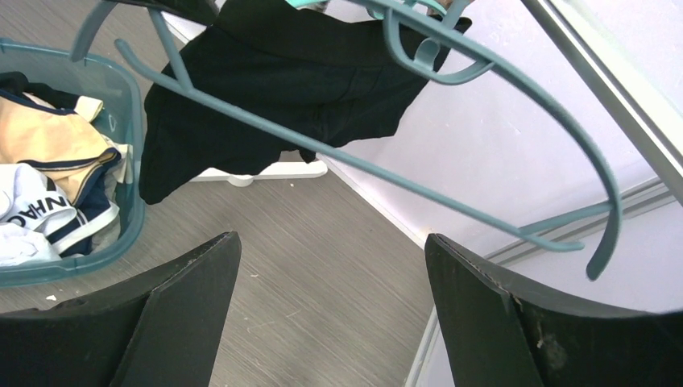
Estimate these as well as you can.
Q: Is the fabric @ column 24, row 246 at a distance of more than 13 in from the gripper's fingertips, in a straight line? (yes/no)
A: yes
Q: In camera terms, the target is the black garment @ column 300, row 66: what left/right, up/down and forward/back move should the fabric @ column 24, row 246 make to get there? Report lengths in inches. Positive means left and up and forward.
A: -13.3, 6.5, -4.6
